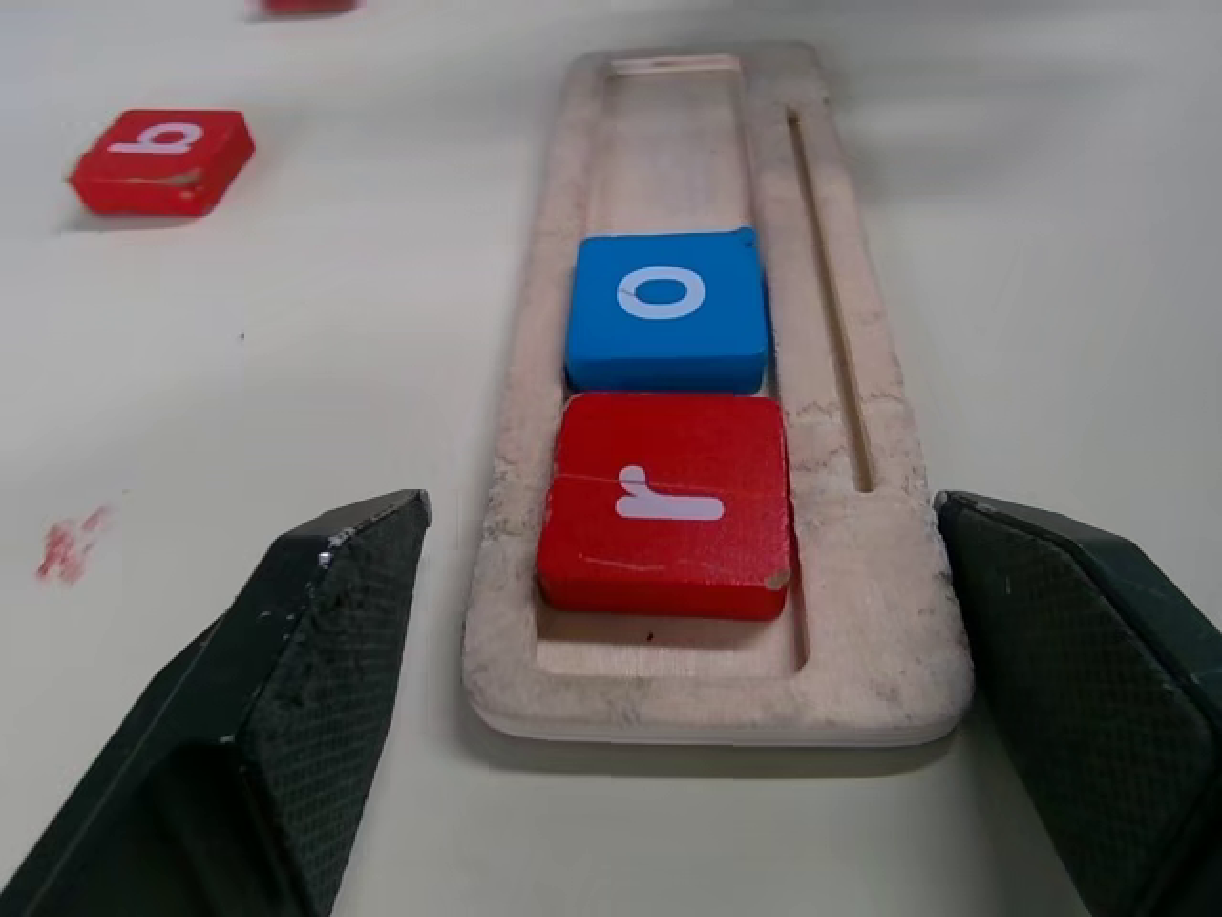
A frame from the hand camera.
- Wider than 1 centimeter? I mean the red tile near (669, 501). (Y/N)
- Y
